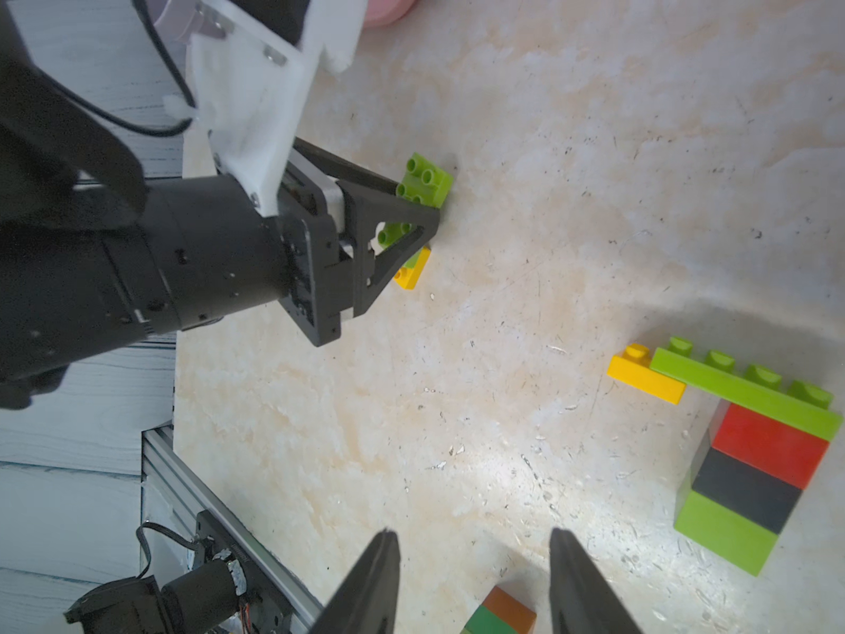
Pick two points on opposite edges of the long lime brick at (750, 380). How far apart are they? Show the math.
Real span ≈ 1.8 cm
Opposite edges: (741, 405), (757, 365)
Span in the image = √((757 − 741)² + (405 − 365)²) = 43 px
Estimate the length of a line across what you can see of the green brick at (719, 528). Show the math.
Real span ≈ 1.8 cm
Opposite edges: (707, 548), (732, 511)
Span in the image = √((732 − 707)² + (548 − 511)²) = 45 px
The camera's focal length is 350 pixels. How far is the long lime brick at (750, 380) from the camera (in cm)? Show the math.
Depth = focal length × real span ÷ span in the image = 350 × 1.8 ÷ 43 = 14.7 cm
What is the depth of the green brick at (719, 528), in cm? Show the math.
Depth = focal length × real span ÷ span in the image = 350 × 1.8 ÷ 45 = 14.0 cm
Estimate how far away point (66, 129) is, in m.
0.087
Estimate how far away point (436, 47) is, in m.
0.243
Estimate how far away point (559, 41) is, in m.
0.200
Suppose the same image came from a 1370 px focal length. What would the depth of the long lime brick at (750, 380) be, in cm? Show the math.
Depth = focal length × real span ÷ span in the image = 1370 × 1.8 ÷ 43 = 57.3 cm
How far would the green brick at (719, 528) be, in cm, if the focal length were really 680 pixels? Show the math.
Depth = focal length × real span ÷ span in the image = 680 × 1.8 ÷ 45 = 27.2 cm
